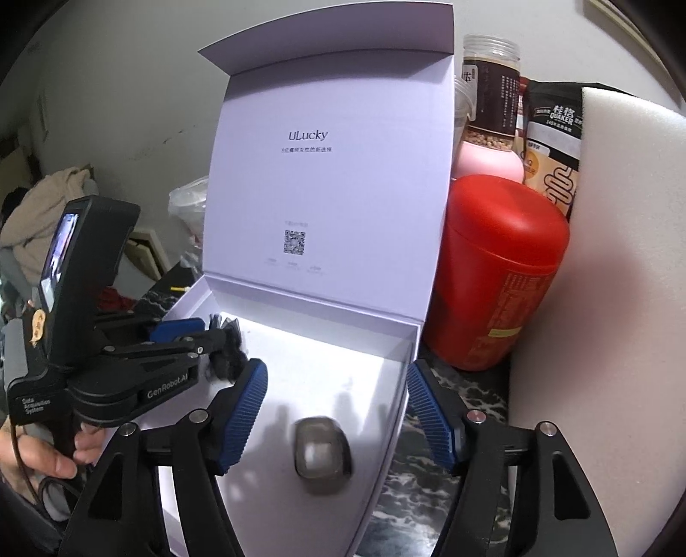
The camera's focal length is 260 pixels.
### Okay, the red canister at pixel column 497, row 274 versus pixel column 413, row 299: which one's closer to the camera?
The red canister at pixel column 497, row 274.

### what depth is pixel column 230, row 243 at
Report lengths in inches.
9.2 in.

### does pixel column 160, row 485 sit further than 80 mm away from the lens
Yes.

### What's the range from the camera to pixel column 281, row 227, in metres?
0.212 m.

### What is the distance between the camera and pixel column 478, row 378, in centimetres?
21.3 cm.

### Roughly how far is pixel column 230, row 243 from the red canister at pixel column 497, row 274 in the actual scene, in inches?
8.8 in.

